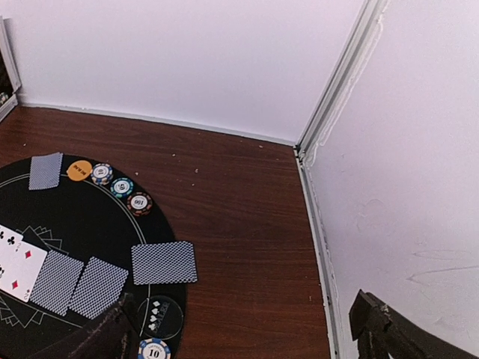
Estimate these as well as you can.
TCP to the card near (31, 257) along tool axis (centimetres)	14
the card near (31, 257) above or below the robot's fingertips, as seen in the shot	above
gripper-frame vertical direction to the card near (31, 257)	down
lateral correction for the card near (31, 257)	left
